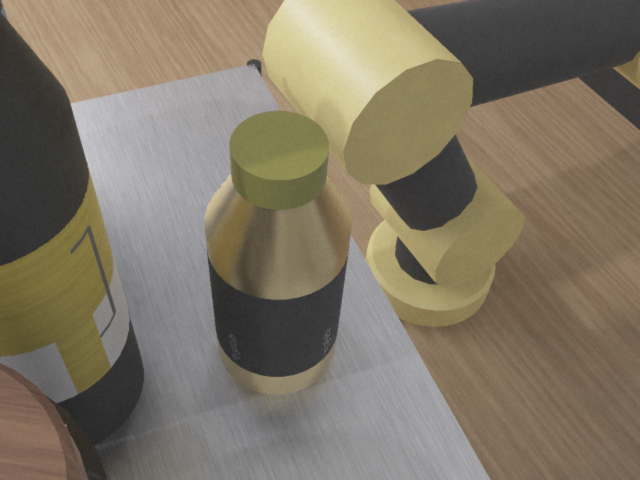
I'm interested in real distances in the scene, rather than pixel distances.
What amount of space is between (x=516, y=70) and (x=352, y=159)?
14.4 centimetres

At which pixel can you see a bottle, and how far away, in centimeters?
[277, 254], 22.6 centimeters

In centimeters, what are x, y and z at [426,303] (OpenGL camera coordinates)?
(9.4, -5.6, -64.0)

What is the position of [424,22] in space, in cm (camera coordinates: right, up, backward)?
(6.4, 13.3, -44.2)

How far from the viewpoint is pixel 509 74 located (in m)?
0.478

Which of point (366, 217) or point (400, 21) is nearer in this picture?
point (400, 21)

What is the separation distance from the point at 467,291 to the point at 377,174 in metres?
0.245

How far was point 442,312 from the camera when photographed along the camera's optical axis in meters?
0.643

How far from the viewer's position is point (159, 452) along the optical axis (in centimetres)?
27.4

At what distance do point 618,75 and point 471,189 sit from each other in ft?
5.194

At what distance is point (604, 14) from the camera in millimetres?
522

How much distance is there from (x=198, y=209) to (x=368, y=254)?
0.342 m

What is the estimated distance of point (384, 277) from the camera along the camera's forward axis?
25.79 inches

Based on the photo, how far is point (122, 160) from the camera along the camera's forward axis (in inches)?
14.50

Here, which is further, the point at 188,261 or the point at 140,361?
the point at 188,261

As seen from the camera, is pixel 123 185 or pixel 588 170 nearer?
pixel 123 185

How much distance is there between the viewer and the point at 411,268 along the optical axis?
649 millimetres

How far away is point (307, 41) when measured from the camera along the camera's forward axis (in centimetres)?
42.2
